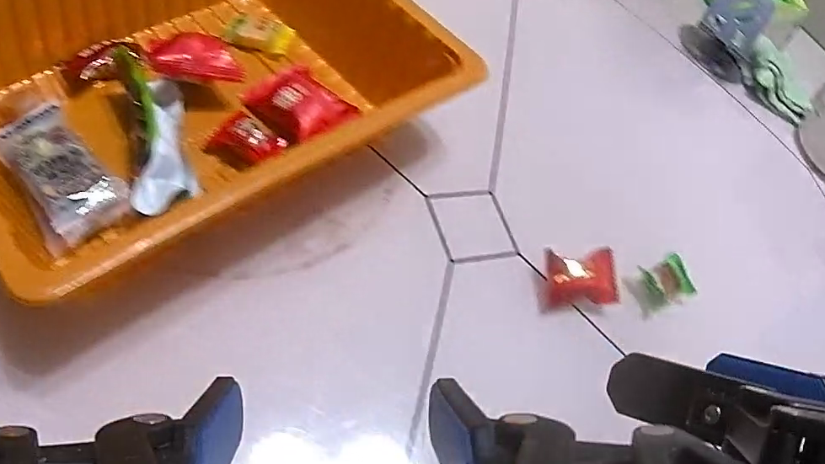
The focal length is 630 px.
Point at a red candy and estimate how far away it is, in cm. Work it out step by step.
Pixel: (291, 102)
Edges: (279, 132), (318, 82)
Size in the image = √((318 - 279)² + (132 - 82)²) = 63 px
True size ≈ 3.6 cm
Depth = focal length · true size / size in the image = 630 · 3.6 / 63 = 36.0 cm
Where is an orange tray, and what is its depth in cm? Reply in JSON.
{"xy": [371, 45], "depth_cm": 38.3}
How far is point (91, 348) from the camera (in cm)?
27.5
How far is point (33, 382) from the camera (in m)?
0.260
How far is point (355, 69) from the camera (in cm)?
39.8
